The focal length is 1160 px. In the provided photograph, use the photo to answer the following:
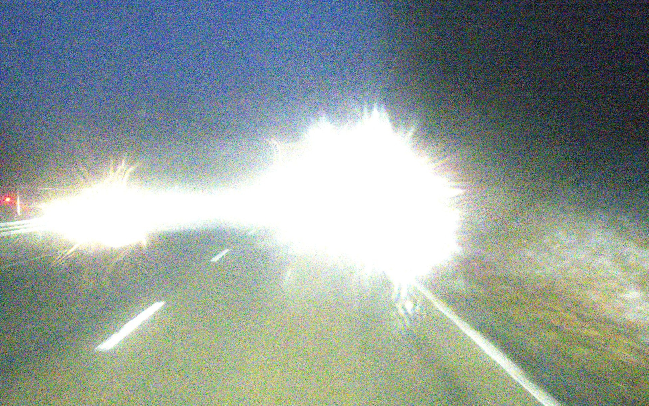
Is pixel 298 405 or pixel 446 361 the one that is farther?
pixel 446 361

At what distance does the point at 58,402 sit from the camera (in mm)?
8142

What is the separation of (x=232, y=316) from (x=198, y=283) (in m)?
4.67

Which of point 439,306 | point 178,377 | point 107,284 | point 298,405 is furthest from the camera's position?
point 107,284

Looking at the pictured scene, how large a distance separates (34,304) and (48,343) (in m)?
3.53

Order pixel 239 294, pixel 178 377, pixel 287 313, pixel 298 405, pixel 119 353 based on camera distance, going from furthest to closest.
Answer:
pixel 239 294 → pixel 287 313 → pixel 119 353 → pixel 178 377 → pixel 298 405

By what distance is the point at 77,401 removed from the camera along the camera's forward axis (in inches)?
320

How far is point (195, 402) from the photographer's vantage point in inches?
328

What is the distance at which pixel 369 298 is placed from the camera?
1546 cm

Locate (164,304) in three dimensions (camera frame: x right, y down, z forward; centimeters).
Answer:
(-198, 131, 1452)

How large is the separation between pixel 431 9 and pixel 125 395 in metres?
30.8

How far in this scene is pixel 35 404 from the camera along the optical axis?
8.01m

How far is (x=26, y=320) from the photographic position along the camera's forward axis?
507 inches

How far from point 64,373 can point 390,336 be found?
381cm

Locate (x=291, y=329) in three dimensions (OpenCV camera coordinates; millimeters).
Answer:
(-319, 1358, 12122)

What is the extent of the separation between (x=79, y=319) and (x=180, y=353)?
2.90 metres

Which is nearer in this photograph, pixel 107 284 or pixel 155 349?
pixel 155 349

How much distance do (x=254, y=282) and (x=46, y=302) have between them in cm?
401

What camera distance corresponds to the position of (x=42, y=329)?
1222cm

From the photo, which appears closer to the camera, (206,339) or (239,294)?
(206,339)

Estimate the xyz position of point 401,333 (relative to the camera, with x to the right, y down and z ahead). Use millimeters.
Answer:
(809, 1364, 11820)

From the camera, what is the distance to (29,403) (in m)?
7.99

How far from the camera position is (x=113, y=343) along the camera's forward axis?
11.0m
